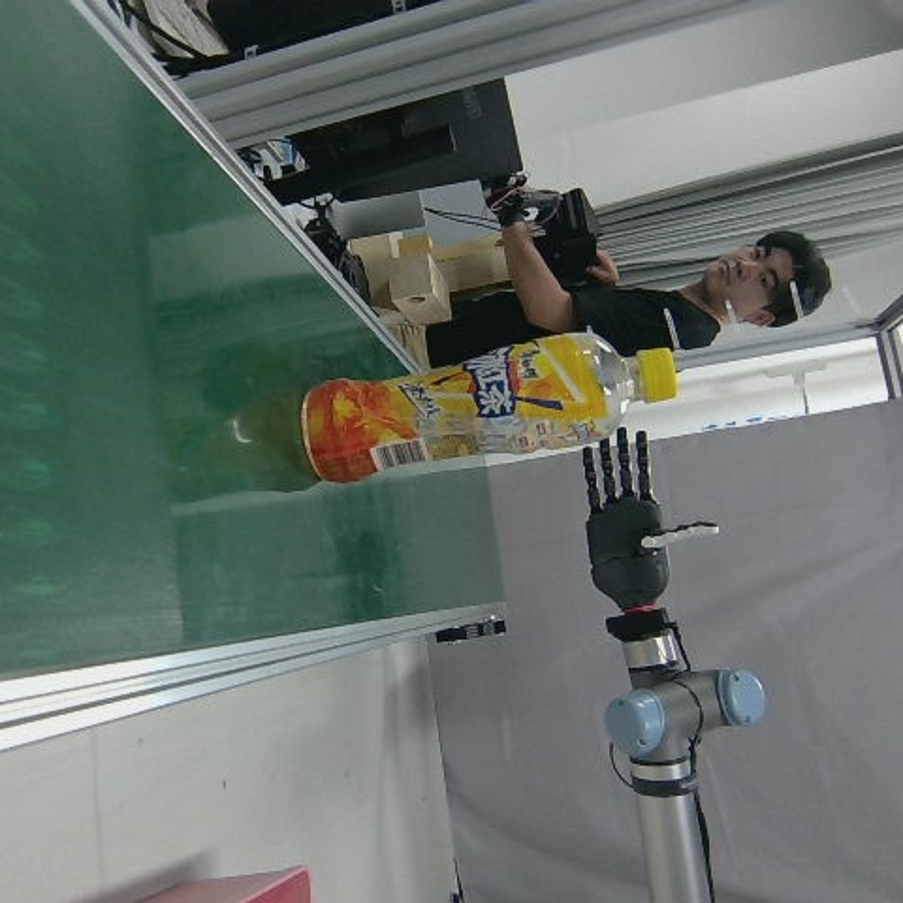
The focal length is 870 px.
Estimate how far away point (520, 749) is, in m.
1.610
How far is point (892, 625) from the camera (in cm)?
145.6
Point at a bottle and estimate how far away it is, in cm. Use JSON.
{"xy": [555, 390], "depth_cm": 51.9}
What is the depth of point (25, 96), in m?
0.287
